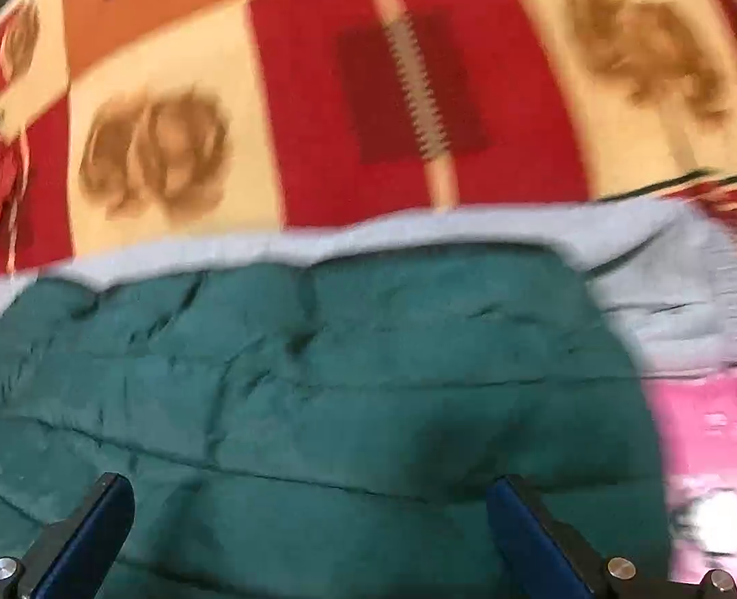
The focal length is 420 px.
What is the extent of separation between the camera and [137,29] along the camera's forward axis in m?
0.354

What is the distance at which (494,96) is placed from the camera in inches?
12.33

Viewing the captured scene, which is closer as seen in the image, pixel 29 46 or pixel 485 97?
pixel 485 97

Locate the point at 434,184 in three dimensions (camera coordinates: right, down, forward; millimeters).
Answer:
(55, -94, 333)

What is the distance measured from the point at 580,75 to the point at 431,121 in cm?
14.4

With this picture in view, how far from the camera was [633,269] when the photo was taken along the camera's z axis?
0.265 meters

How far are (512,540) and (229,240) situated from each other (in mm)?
322

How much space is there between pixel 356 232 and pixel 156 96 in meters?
0.272

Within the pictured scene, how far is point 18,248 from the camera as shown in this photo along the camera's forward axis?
0.425 meters

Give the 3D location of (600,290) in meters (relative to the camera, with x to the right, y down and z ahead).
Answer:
(0.161, -0.011, 0.261)

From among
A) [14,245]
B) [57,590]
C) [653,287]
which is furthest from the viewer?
[14,245]

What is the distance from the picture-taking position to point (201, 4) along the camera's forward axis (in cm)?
34.0

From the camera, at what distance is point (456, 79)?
12.50 inches

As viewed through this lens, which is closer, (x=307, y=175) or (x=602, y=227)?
(x=602, y=227)

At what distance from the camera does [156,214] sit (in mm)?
382

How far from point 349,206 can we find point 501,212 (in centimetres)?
12.4

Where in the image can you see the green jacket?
(301, 406)

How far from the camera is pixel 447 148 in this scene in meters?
0.327
